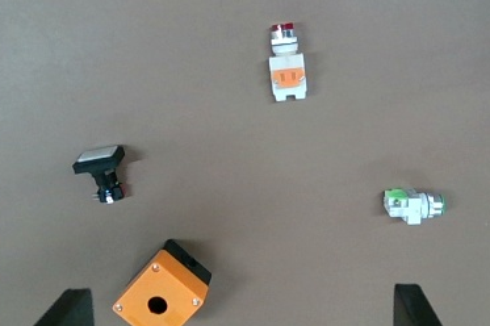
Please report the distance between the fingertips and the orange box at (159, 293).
434 millimeters
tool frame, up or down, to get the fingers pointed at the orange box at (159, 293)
down
